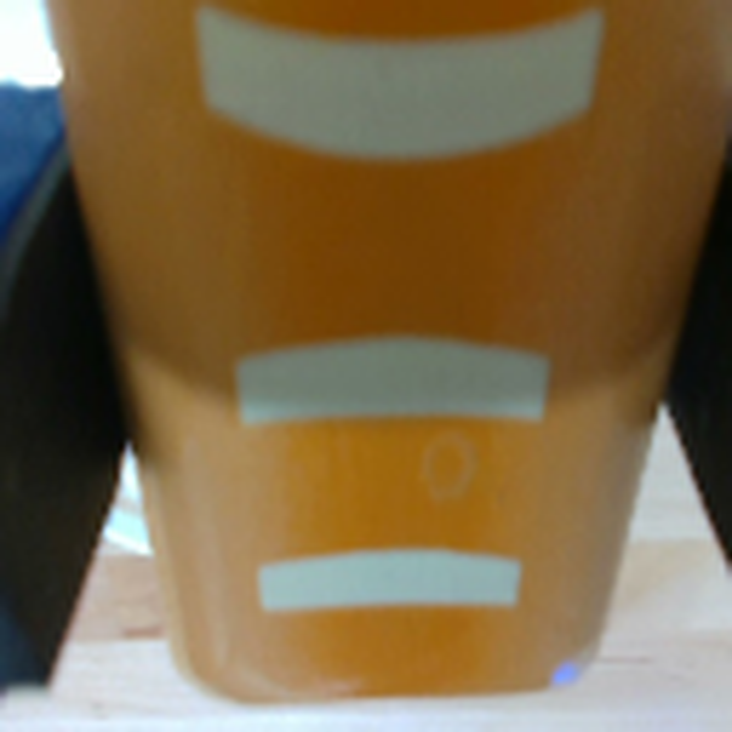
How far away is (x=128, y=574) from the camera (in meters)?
0.28

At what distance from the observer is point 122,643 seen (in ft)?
0.98

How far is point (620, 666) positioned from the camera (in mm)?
297

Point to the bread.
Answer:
[403, 374]

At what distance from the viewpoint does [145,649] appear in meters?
0.30

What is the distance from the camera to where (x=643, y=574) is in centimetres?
27.6

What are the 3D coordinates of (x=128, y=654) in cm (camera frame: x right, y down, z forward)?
(-10.1, 9.2, 30.1)

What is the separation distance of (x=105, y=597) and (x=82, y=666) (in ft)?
0.12

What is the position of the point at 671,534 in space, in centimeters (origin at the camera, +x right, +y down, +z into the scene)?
(11.4, 4.8, 26.7)

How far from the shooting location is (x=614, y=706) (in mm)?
307

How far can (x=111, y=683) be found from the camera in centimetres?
30.9

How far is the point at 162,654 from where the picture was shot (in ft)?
0.99

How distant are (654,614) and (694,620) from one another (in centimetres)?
1.6
